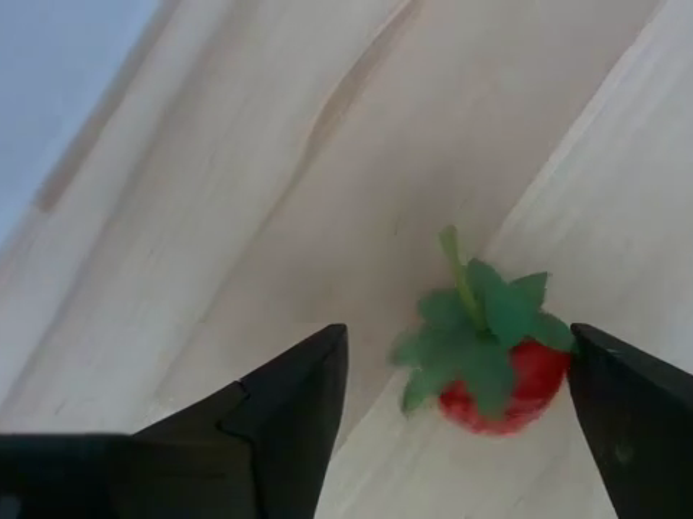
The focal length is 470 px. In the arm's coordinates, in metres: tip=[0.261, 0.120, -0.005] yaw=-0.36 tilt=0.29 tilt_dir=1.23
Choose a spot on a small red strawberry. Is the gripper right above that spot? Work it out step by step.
Small red strawberry: at (488, 365)
Spot straight below the gripper: (456, 345)
Offset right in the picture ≈ 0.006 m
Offset up in the picture ≈ -0.002 m
Picture right, in the arm's axes = (cos(yaw), sin(yaw)) = (cos(-0.36), sin(-0.36)) = (0.936, -0.352)
Picture up, in the arm's axes = (-sin(yaw), cos(yaw)) = (0.352, 0.936)
Move = offset right × picture right + offset up × picture up = 0.006 × (0.936, -0.352) + (-0.002) × (0.352, 0.936) = (0.005, -0.004) m
New position = tip + move = (0.261, 0.120) + (0.005, -0.004) = (0.266, 0.116) m
Length of the move = √(0.005² + (-0.004)²) = 0.006 m
Lined up (within 0.02 m)? 0.006 < 0.02, so yes
